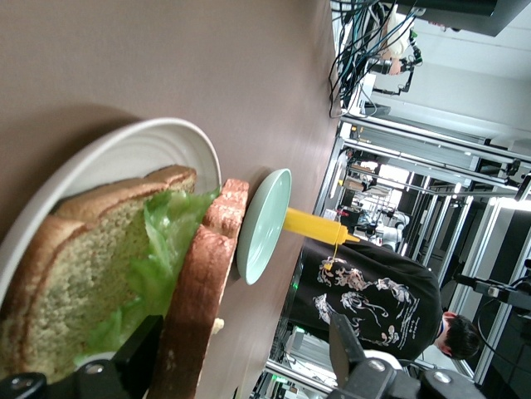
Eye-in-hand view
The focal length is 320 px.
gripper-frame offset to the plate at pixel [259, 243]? Left by 0.7 cm, down by 4.5 cm, forward by 40.7 cm
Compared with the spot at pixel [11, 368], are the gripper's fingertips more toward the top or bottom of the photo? Top
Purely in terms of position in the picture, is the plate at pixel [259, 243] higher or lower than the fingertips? Higher
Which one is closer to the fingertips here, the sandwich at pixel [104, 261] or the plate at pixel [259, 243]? Nearer: the sandwich
